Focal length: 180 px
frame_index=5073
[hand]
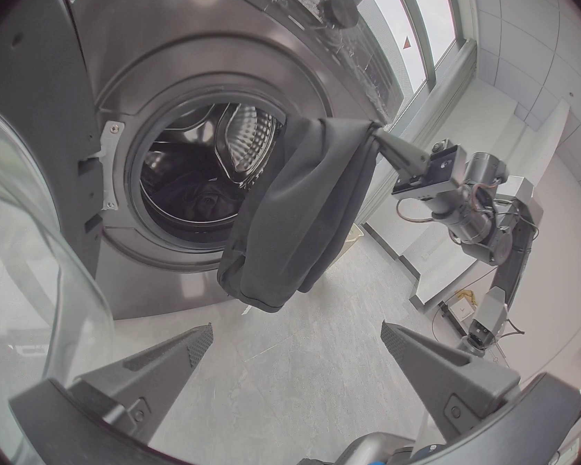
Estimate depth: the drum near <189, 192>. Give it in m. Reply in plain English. The photo places the drum near <189, 192> at a depth of 0.393 m.
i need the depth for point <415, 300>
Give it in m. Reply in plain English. Point <415, 300> sits 1.477 m from the camera.
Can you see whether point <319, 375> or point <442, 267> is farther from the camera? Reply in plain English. When point <319, 375> and point <442, 267> are compared by camera distance, the farther is point <442, 267>.
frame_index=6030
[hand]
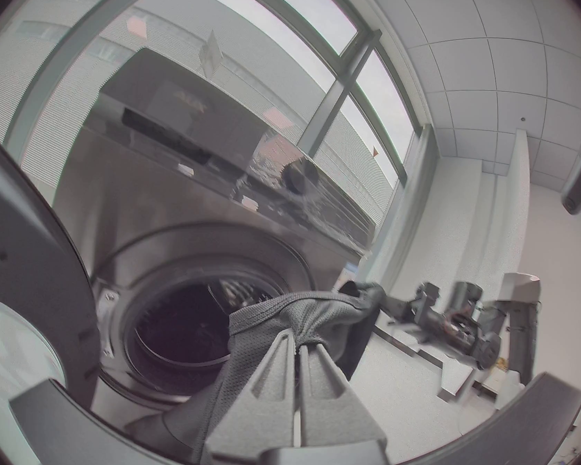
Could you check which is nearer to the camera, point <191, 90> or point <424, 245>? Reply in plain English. From the camera's viewpoint, the closer of point <191, 90> and point <424, 245> is point <191, 90>.
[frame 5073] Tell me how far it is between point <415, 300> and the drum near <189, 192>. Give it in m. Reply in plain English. Between point <415, 300> and the drum near <189, 192>, the distance is 1.976 m.
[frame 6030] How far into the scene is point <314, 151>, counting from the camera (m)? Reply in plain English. From the look of it, point <314, 151> is 1.013 m from the camera.
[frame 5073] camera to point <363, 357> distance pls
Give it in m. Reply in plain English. The range from the camera to point <363, 357> is 0.699 m.
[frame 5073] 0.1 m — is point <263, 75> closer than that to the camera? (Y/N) N
